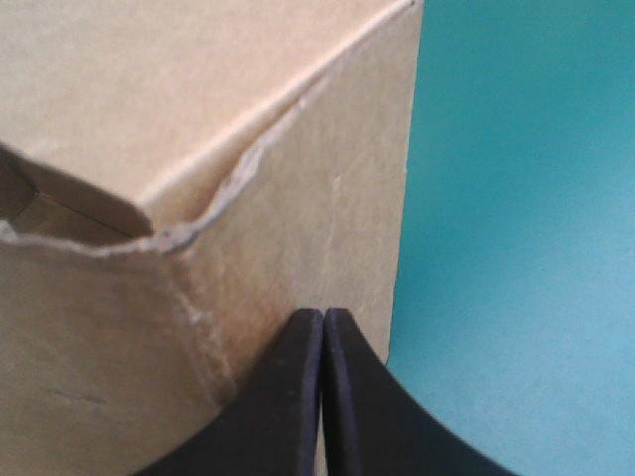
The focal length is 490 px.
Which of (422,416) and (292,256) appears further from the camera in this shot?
(292,256)

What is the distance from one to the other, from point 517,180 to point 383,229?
0.503 ft

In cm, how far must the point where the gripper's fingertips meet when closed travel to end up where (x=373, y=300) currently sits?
7.0

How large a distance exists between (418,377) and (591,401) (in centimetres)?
7.7

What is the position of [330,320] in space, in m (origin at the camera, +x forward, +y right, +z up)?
(0.109, 0.003, -0.024)

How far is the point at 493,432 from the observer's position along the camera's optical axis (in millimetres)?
224

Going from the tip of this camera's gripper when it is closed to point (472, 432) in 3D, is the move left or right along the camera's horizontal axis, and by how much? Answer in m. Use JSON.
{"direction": "right", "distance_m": 0.070}

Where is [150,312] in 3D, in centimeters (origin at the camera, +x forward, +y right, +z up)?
(8.0, -2.7, -1.6)

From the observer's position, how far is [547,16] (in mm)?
358

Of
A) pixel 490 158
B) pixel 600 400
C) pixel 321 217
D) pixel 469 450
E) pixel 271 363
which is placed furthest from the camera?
pixel 490 158

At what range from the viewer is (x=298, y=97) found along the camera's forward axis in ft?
0.308

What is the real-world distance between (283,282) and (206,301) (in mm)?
27

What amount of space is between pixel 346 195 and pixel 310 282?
25 mm

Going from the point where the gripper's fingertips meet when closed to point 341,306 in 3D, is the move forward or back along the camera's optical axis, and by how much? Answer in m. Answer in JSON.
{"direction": "forward", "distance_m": 0.028}

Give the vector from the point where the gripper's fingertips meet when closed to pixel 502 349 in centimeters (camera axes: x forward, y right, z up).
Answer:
(12.0, 9.0, -3.4)

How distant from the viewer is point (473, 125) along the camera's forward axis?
1.042ft

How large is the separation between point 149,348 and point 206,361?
0.010 metres

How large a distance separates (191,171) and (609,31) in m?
0.361

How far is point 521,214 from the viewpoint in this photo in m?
0.279

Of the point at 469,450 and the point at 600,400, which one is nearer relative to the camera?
the point at 469,450

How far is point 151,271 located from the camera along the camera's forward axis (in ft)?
0.240

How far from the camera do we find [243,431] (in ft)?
0.227

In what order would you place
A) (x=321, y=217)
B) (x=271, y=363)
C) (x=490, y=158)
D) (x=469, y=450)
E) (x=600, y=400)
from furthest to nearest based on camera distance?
(x=490, y=158) > (x=600, y=400) > (x=321, y=217) > (x=271, y=363) > (x=469, y=450)

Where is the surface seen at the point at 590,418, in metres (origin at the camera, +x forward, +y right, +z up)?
(0.220, 0.122, -0.091)

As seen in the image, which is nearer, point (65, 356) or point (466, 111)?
point (65, 356)

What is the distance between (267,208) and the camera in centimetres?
9.1

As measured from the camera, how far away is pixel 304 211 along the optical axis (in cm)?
10.7
